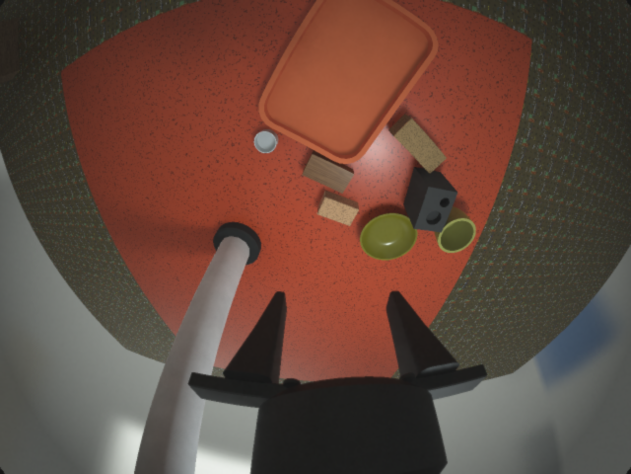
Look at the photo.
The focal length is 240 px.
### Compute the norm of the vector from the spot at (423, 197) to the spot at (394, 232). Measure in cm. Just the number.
12

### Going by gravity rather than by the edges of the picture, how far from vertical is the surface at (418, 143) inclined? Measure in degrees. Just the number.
90

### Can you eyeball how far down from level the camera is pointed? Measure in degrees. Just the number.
52

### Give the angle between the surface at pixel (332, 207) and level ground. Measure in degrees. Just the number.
0

